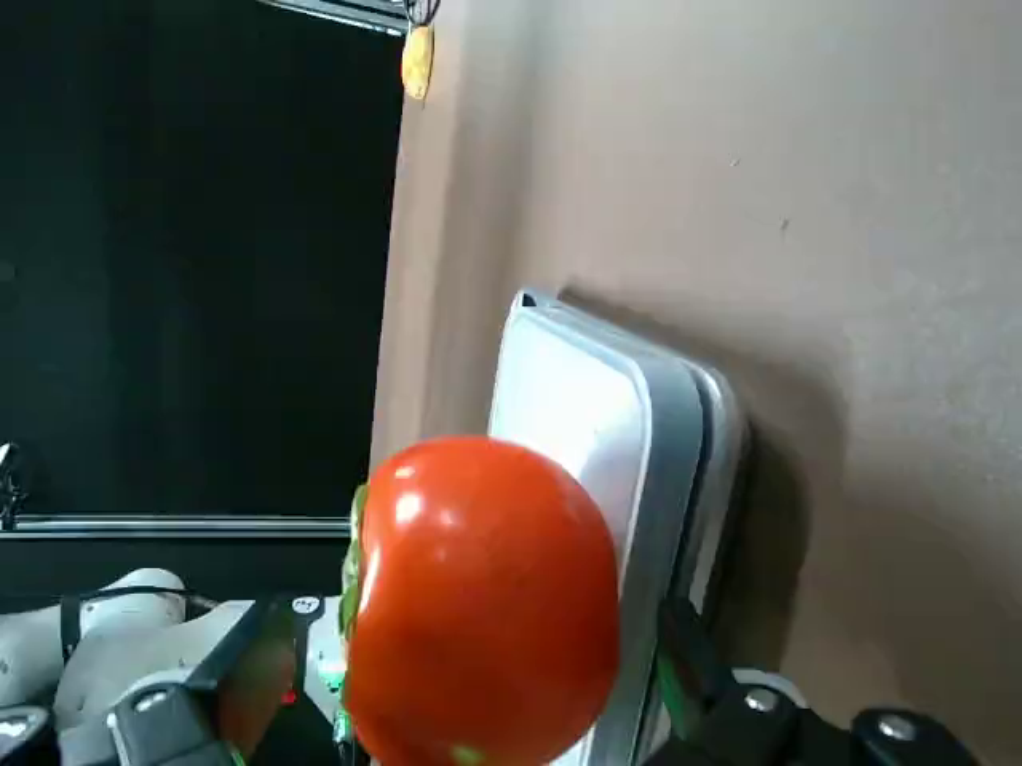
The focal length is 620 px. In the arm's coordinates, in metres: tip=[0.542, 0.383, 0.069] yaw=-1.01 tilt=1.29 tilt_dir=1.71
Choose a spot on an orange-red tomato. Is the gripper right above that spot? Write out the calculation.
Orange-red tomato: at (484, 647)
Where the gripper would land: (721, 596)
Offset right in the image ≈ 0.028 m (measured in the arm's xy plane; from this camera angle, the point appears left of the landing spot)
Offset up in the image ≈ -0.007 m
Image right, in the arm's axes = (cos(yaw), sin(yaw)) = (cos(-1.01), sin(-1.01)) = (0.532, -0.847)
Image up, in the arm's axes = (-sin(yaw), cos(yaw)) = (0.847, 0.532)
Move = offset right · image right + offset up · image up = 0.028 · (0.532, -0.847) + (-0.007) · (0.847, 0.532) = (0.009, -0.027) m
Target = tip + move = (0.542, 0.383) + (0.009, -0.027) = (0.551, 0.356) m
Length of the move = √(0.009² + (-0.027)²) = 0.028 m
Lined up (within 0.02 m)? 0.028 ≥ 0.02, so no
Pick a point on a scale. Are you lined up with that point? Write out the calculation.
Scale: at (641, 422)
Where the gripper would land: (721, 596)
Offset right in the image ≈ 0.027 m (measured in the arm's xy plane; from this camera angle, the point appears left of the landing spot)
Offset up in the image ≈ 0.042 m
Image right, in the arm's axes = (cos(yaw), sin(yaw)) = (cos(-1.01), sin(-1.01)) = (0.532, -0.847)
Image up, in the arm's axes = (-sin(yaw), cos(yaw)) = (0.847, 0.532)
Move = offset right · image right + offset up · image up = 0.027 · (0.532, -0.847) + 0.042 · (0.847, 0.532) = (0.050, -0.001) m
Target = tip + move = (0.542, 0.383) + (0.050, -0.001) = (0.592, 0.382) m
Length of the move = √(0.050² + (-0.001)²) = 0.050 m
Lined up (within 0.02 m)? 0.050 ≥ 0.02, so no
